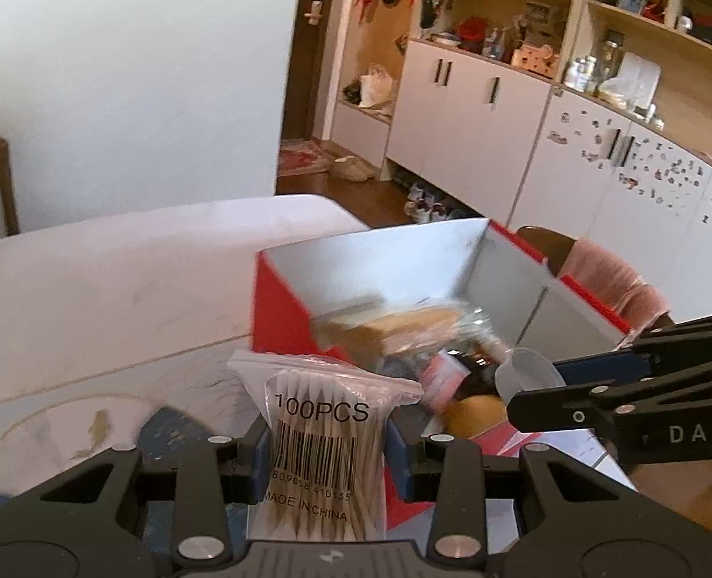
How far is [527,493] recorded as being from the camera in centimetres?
7.9

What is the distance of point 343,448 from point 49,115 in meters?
1.184

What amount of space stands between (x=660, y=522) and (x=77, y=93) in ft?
4.125

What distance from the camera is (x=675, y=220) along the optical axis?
1373 millimetres

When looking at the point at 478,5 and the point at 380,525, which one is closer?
the point at 380,525

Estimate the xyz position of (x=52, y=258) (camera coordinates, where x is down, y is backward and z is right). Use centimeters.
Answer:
(-4.2, -43.7, -36.5)

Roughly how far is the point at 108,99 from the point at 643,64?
2.121 meters

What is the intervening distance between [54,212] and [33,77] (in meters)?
0.395

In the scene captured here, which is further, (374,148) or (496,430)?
(374,148)

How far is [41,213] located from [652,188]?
2120mm

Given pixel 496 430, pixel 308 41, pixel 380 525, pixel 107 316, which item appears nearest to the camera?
pixel 380 525

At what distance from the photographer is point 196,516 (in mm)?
64

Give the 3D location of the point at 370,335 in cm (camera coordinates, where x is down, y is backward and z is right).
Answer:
(3.6, -33.7, 1.1)

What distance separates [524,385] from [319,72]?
10.349ft

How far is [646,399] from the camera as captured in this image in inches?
4.80

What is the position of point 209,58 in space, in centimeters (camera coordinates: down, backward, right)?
(-65.3, -105.7, -39.9)

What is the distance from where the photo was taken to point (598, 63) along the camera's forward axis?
1646mm

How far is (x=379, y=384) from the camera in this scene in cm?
14.1

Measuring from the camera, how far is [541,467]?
0.081 m

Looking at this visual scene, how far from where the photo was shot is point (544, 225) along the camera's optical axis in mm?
1899

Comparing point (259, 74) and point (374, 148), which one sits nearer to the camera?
point (259, 74)

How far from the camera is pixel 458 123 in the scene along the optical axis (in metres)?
2.162

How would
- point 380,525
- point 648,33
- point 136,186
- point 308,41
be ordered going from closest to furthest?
point 380,525 → point 136,186 → point 648,33 → point 308,41
